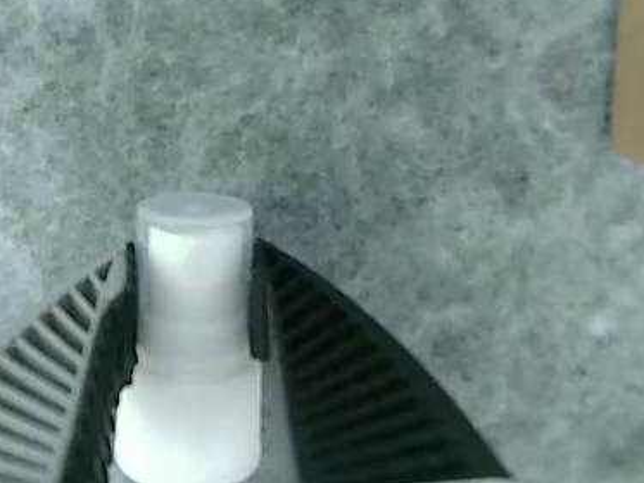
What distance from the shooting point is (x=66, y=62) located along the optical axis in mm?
112

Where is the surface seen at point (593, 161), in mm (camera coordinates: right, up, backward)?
(42, 13, -128)

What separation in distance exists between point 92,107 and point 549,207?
7.4 centimetres

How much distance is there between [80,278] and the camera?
110mm

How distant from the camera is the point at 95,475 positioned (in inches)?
3.63

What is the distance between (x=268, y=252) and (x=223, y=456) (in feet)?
0.103

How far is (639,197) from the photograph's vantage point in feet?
0.428

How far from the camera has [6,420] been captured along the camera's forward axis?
8.8 centimetres

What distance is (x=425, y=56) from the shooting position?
11.9 centimetres

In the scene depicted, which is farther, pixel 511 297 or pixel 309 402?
pixel 511 297

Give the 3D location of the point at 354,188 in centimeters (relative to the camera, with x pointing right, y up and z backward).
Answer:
(0.5, 0.8, -12.4)

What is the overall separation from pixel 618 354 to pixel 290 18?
0.255 ft

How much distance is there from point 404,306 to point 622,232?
3.6 centimetres

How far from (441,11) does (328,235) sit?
38 mm

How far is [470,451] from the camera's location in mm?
88

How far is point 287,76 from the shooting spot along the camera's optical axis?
0.385 feet

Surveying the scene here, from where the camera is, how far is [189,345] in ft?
0.375

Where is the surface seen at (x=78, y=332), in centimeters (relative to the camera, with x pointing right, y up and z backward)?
(-3.2, -1.2, -10.0)

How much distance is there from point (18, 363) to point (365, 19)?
6.9cm
